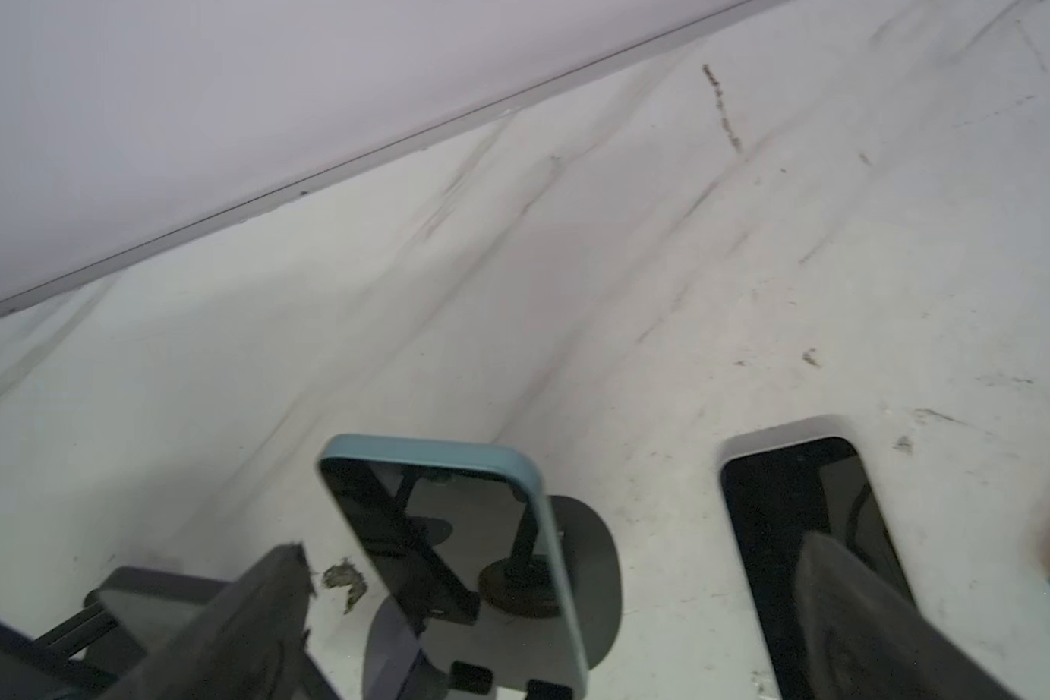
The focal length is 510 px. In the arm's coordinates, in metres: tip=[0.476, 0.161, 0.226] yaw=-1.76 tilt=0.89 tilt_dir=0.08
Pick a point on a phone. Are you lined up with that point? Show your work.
Phone: at (794, 486)
Going straight down, the gripper lands at: (665, 526)
Gap right in the image ≈ 0.066 m
Gap up in the image ≈ 0.019 m
Image right, in the arm's axes = (cos(yaw), sin(yaw)) = (cos(-1.76), sin(-1.76)) = (-0.188, -0.982)
Image up, in the arm's axes = (-sin(yaw), cos(yaw)) = (0.982, -0.188)
Move = gap right · image right + gap up · image up = 0.066 · (-0.188, -0.982) + 0.019 · (0.982, -0.188) = (0.006, -0.068) m
Target = tip + move = (0.476, 0.161) + (0.006, -0.068) = (0.482, 0.093) m
Distance to move = √(0.006² + (-0.068)²) = 0.068 m
Lined up (within 0.02 m)? 0.068 ≥ 0.02, so no
